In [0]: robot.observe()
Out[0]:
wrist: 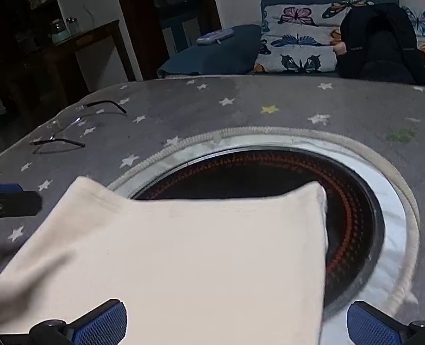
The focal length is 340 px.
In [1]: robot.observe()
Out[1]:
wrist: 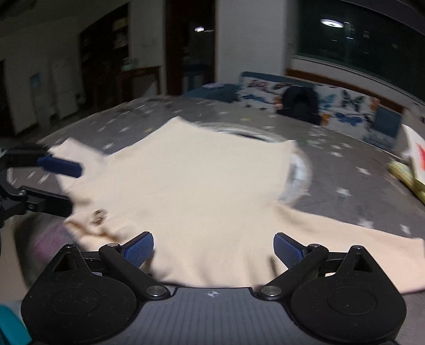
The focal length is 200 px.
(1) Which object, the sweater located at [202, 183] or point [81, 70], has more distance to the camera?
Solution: point [81, 70]
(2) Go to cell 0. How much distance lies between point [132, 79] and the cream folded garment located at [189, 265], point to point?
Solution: about 111.2in
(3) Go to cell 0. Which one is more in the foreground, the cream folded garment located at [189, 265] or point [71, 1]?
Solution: the cream folded garment located at [189, 265]
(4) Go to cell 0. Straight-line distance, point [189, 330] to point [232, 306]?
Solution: about 1.2in
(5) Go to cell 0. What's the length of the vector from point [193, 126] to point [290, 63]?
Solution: about 49.2in
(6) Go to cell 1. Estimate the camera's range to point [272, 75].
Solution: about 64.2in
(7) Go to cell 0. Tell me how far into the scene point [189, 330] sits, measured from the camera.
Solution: about 7.3in
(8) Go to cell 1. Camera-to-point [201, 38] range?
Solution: about 127.6in
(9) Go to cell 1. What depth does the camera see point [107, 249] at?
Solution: about 3.4in
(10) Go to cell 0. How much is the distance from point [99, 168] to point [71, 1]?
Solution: about 117.5in
